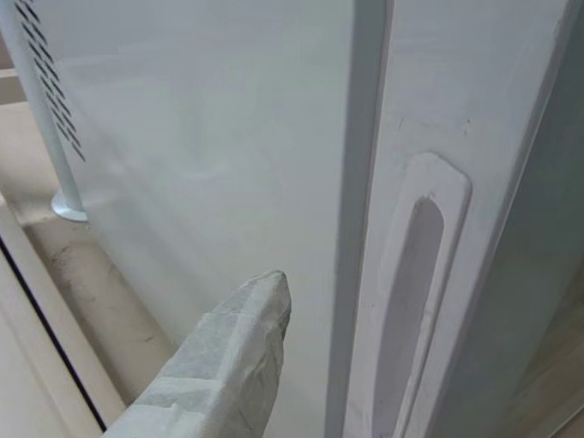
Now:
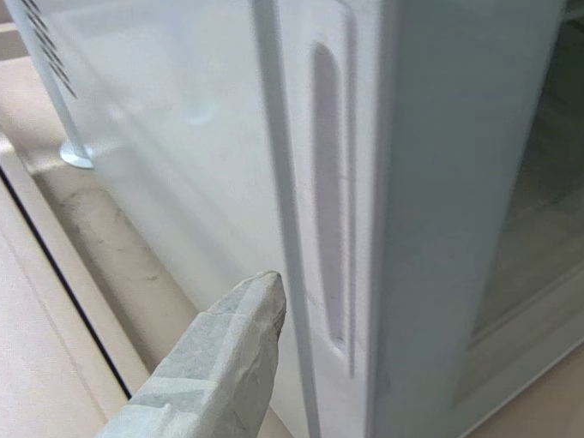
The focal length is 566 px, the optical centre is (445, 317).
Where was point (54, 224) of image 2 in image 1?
[47, 281]
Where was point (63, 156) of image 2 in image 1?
[55, 208]
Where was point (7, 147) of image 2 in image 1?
out of view
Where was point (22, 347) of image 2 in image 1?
[7, 411]
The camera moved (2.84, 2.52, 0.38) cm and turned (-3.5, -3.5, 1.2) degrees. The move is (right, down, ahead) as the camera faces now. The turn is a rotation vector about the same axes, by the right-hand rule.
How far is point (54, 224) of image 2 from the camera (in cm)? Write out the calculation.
In image 1: (47, 281)
Lens distortion: small
Corrected for the turn = (47, 281) rotated by (3.5, 3.5, -1.2) degrees = (94, 256)
Disparity in x = 94 − 54 = 40 px
Pixels from centre = 94 − 445 = -351 px
Depth = (focal length × move right − pixels from centre × move ahead) ÷ disparity = (566 × 2.84 − (-351) × 0.38) ÷ 40 = (1607.44 − (-133.38)) ÷ 40 = 1740.82 ÷ 40 = 43.5 cm
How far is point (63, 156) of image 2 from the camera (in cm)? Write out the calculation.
In image 1: (55, 208)
Lens distortion: small
Corrected for the turn = (55, 208) rotated by (3.5, 3.5, -1.2) degrees = (97, 184)
Disparity in x = 97 − 63 = 34 px
Pixels from centre = 97 − 445 = -348 px
Depth = (focal length × move right − pixels from centre × move ahead) ÷ disparity = (566 × 2.84 − (-348) × 0.38) ÷ 34 = (1607.44 − (-132.24)) ÷ 34 = 1739.68 ÷ 34 = 51.2 cm
